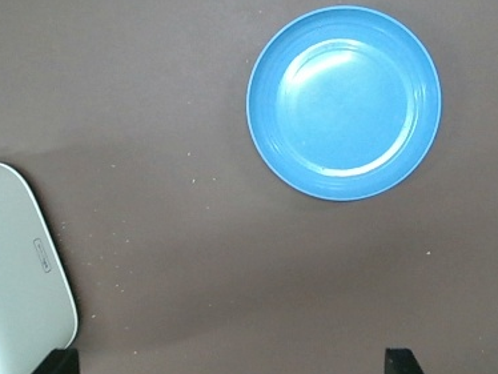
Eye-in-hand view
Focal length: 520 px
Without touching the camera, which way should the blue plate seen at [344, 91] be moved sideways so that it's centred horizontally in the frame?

left

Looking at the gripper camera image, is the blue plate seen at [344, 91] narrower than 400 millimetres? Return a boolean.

true

